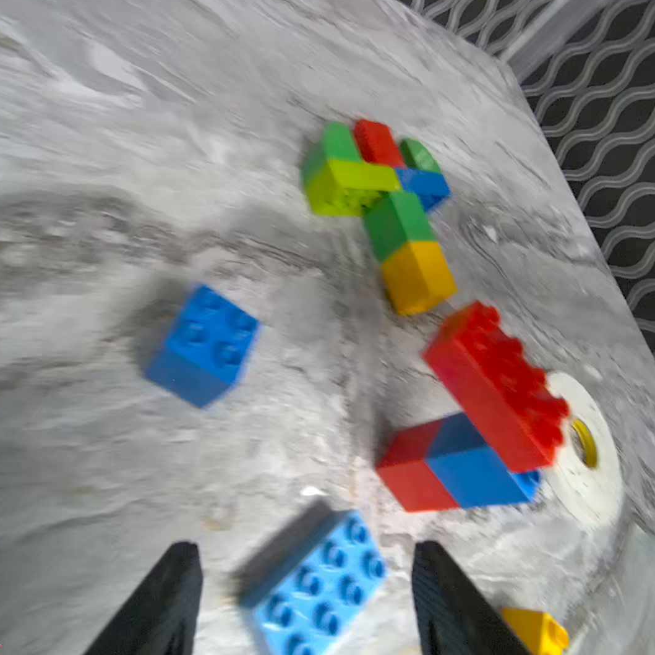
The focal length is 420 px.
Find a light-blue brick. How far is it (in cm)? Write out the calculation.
Location: (317, 592)
Edges: (262, 648), (375, 542)
Span in the image = √((375 − 262)² + (648 − 542)²) = 155 px
True span ≈ 6.4 cm
Distance from the camera = focal length × true span / span in the image = 420 × 6.4 / 155 = 17.3 cm
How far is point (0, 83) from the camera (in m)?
0.20
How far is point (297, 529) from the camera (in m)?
0.20
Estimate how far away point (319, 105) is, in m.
0.34
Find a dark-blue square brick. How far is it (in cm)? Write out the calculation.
Location: (203, 345)
Edges: (179, 396), (233, 303)
Span in the image = √((233 − 179)² + (396 − 303)²) = 108 px
True span ≈ 4.5 cm
Distance from the camera = focal length × true span / span in the image = 420 × 4.5 / 108 = 17.5 cm
